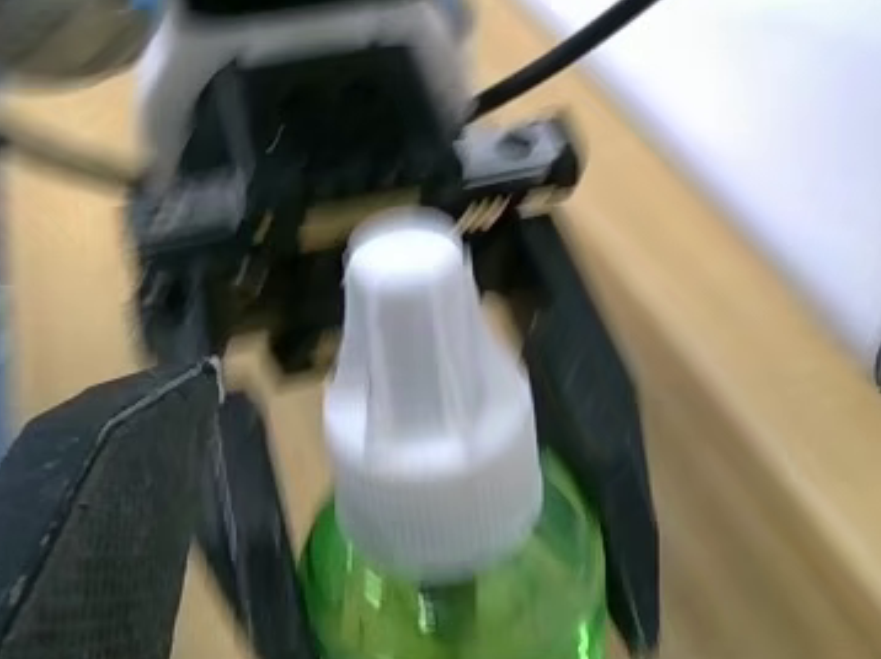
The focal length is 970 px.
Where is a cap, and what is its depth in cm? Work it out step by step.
Position in the image: (417, 370)
Edges: (323, 414), (527, 380)
Apparent size = √((527 - 323)² + (414 - 380)²) = 207 px
Physical size ≈ 2.4 cm
Depth = focal length × physical size / apparent size = 970 × 2.4 / 207 = 11.2 cm
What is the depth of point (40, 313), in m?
0.38
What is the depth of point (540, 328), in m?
0.16
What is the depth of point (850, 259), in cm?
35.3
